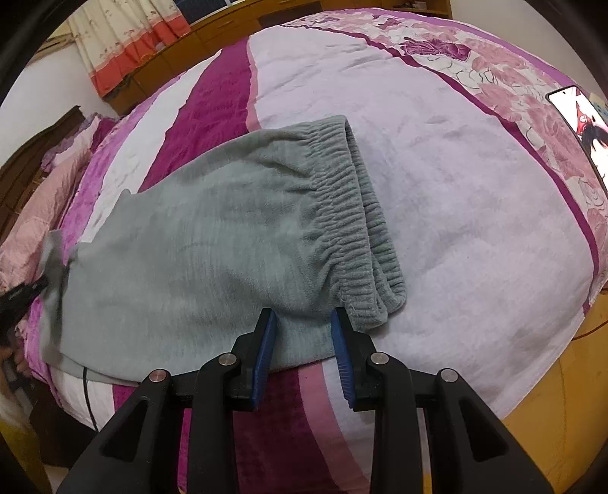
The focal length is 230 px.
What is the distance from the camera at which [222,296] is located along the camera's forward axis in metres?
0.12

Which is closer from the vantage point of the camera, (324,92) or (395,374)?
(395,374)

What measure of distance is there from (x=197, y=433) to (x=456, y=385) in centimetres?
8.0

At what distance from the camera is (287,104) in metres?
0.20

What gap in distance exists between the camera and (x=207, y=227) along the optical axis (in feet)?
0.45

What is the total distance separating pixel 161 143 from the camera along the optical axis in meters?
0.31

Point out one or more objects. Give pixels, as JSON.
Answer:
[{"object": "yellow floor", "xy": [570, 399]}, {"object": "lit phone", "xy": [581, 122]}]

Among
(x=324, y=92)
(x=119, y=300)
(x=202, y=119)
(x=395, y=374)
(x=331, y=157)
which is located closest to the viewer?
(x=395, y=374)

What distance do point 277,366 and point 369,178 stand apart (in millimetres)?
113

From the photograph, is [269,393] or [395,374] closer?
[395,374]

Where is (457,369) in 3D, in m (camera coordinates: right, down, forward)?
(0.065, 0.049, 0.076)

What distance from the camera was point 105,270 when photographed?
0.18 metres

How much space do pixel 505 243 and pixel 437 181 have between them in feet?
0.17

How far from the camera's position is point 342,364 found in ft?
0.27

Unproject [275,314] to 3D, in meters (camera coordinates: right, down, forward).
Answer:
(-0.014, 0.028, 0.111)

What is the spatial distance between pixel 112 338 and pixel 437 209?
25.8 cm

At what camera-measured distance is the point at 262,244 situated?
122mm

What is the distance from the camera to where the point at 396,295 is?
9.8cm
